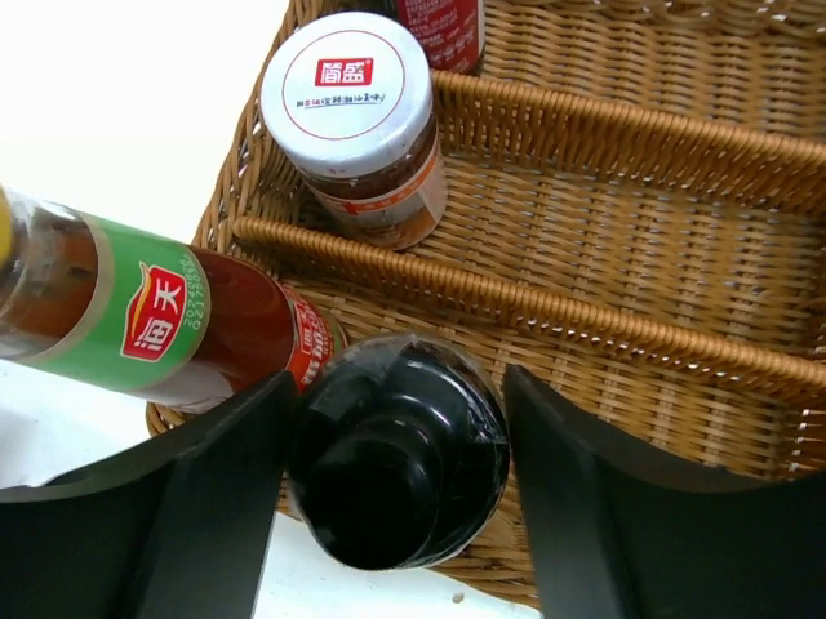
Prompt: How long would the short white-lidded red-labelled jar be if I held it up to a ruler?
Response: Looks like 0.100 m.

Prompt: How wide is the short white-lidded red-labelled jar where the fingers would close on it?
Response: I'd estimate 0.055 m.

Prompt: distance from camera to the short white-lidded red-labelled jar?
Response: I'd say 0.176 m.

